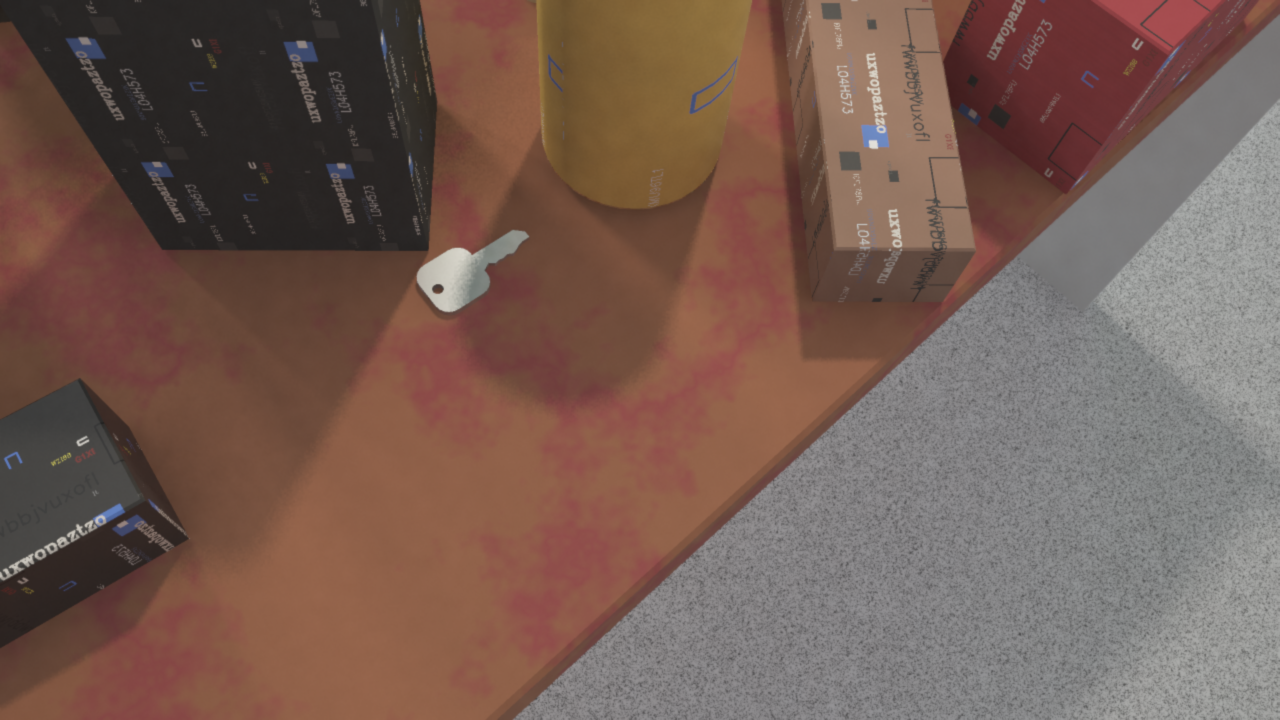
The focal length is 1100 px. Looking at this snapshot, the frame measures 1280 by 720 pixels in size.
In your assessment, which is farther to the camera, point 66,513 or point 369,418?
point 369,418

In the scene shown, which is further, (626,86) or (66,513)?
(626,86)

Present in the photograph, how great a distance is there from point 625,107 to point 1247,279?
118.9 centimetres

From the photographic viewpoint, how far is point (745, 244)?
1.285 ft

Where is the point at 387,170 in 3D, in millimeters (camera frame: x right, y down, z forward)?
(-77, -58, 338)

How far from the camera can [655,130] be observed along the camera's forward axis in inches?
13.73

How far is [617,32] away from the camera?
0.309m

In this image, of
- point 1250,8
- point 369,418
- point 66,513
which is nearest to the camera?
point 66,513

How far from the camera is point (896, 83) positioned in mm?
379

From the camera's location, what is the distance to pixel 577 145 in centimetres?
36.6

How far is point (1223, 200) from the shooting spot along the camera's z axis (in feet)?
4.374

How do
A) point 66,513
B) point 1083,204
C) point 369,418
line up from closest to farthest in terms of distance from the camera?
point 66,513
point 369,418
point 1083,204

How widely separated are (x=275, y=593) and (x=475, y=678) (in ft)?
0.216

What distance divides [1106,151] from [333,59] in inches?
10.96

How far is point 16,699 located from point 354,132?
18.9 cm

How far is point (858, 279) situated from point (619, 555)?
0.121 meters

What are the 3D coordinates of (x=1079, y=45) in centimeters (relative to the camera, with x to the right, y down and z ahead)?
(14.3, -10.3, 36.0)

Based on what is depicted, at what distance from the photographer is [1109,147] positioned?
405 millimetres

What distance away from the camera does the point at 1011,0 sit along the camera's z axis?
368mm

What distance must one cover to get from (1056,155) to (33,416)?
1.130 ft

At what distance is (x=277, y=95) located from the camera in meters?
0.304

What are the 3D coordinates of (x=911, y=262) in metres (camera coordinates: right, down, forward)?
(0.089, -0.032, 0.359)
